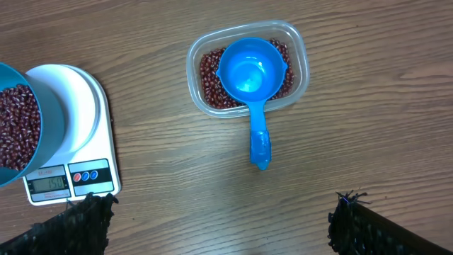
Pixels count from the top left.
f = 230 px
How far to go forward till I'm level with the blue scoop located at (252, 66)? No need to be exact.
It's 11 in.

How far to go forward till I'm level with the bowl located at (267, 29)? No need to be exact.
It's 10 in.

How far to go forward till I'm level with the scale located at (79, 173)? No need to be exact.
It's 9 in.

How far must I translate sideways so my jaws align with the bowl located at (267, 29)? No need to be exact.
Probably 2 in to the right.

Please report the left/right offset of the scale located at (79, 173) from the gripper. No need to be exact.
I'd say 9 in to the left.

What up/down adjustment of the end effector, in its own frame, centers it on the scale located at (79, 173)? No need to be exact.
The gripper should go 6 in down.

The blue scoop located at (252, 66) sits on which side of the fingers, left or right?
It's right for the blue scoop located at (252, 66).

